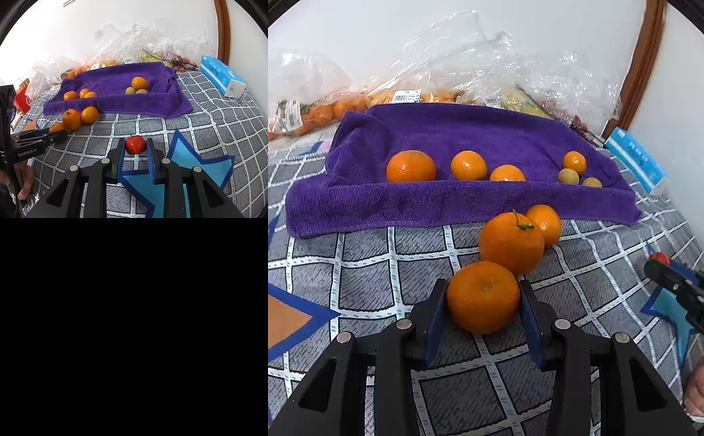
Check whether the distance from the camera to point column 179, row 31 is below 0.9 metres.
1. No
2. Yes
2
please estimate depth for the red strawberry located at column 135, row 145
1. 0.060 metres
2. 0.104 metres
2
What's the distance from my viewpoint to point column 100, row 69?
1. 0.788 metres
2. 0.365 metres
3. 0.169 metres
2
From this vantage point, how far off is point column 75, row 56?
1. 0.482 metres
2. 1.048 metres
1
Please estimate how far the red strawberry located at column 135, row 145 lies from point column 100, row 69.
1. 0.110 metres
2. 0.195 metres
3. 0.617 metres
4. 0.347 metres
4
